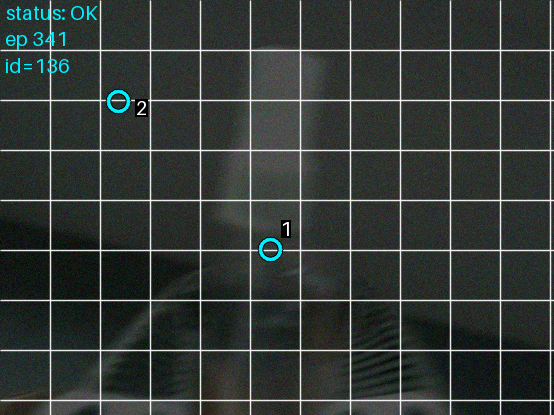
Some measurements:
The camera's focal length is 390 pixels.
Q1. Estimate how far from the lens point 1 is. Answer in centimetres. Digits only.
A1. 10.5

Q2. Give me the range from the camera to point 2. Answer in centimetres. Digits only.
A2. 29.6

